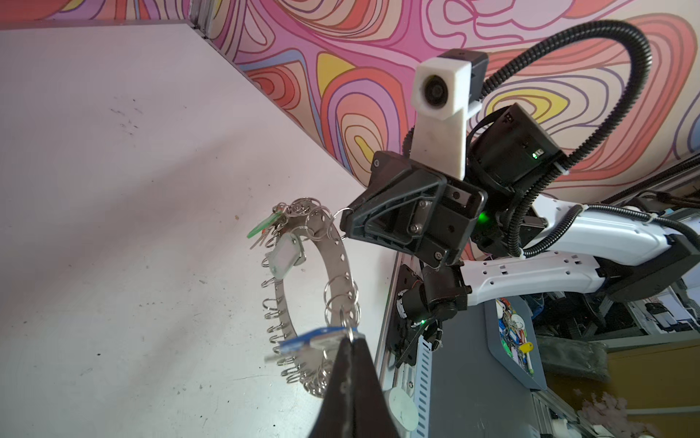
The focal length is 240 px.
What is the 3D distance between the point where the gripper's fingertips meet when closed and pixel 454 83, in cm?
15.9

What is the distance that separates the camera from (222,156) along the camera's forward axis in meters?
0.446

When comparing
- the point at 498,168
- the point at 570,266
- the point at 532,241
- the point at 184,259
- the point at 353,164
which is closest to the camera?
the point at 498,168

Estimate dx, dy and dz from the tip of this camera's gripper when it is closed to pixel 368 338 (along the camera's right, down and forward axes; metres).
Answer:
(0.029, 0.155, 0.343)

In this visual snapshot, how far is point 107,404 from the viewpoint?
22.9 cm

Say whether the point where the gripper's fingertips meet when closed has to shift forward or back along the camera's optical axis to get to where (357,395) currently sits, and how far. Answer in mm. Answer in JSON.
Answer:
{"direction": "back", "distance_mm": 27}

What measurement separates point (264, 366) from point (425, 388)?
30.6 centimetres

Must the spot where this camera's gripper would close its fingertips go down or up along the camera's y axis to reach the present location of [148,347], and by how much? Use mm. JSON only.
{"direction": "down", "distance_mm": 82}

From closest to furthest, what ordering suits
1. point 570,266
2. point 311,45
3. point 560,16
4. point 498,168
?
point 498,168
point 570,266
point 560,16
point 311,45

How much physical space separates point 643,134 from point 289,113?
2.659ft

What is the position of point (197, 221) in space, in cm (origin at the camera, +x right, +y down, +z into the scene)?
(-22.8, 0.9, 36.1)

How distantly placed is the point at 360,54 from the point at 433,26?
16.4 cm

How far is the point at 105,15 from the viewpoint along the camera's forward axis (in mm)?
460

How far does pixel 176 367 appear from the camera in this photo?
0.882 ft

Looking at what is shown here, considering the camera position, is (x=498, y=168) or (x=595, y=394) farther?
(x=595, y=394)

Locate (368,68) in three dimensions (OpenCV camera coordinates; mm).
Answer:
(37, -323, 581)

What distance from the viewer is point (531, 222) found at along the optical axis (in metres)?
0.281

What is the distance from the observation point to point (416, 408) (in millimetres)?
389

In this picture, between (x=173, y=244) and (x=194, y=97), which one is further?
(x=194, y=97)

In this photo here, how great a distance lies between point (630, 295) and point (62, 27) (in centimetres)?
95.9

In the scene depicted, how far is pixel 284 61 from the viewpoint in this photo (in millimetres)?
632

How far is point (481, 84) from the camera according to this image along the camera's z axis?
178 millimetres

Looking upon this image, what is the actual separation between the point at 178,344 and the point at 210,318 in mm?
40

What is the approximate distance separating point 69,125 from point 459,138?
47.9 cm

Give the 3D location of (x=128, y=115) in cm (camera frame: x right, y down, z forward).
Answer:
(-34.8, -14.4, 37.9)

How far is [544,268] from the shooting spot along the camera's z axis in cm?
39.7
